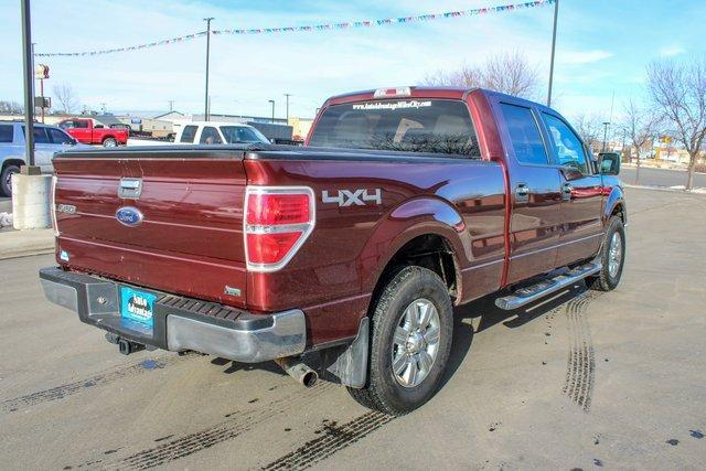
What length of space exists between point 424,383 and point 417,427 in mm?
322

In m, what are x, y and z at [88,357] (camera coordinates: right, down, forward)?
(-1.96, 0.91, 4.42)

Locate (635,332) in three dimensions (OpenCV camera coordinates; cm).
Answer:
(253, 87, 534)

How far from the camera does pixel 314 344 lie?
2986mm

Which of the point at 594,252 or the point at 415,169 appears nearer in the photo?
the point at 415,169

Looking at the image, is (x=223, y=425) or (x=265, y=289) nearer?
(x=265, y=289)

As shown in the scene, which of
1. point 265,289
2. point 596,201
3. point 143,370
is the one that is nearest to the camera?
point 265,289

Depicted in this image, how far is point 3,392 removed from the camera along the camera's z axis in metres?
3.79

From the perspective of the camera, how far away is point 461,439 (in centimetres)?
331

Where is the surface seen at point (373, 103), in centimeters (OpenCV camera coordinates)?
(17, -113, 510)

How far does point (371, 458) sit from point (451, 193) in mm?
1672

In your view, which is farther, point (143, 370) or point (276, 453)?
point (143, 370)

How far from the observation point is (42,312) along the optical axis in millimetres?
5508

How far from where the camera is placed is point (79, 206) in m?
3.67

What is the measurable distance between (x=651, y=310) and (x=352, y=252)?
438 centimetres

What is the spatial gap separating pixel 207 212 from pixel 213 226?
0.08 metres

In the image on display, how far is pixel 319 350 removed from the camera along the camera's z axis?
3100 millimetres

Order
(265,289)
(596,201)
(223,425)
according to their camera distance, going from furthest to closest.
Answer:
(596,201) > (223,425) > (265,289)

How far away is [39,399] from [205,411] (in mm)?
1061

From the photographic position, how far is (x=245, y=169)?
2.71m

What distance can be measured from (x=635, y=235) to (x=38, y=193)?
11.3 m

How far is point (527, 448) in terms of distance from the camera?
10.5 feet

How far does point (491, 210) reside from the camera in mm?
4207
